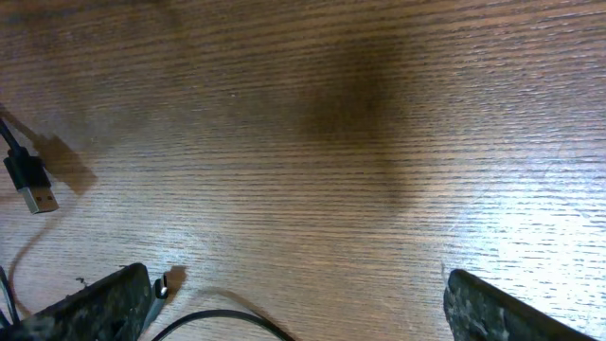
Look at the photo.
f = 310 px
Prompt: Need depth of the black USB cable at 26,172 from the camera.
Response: 15.0 centimeters

